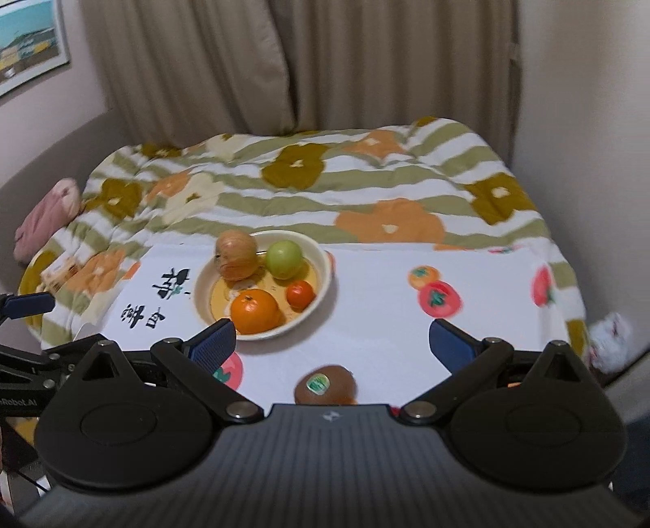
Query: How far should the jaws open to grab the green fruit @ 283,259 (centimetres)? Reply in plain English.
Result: My estimate is 5.2cm.
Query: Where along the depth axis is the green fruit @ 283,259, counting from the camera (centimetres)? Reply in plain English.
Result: Depth: 41.1cm.
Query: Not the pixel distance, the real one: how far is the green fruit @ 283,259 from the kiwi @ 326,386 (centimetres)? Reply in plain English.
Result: My estimate is 19.0cm.
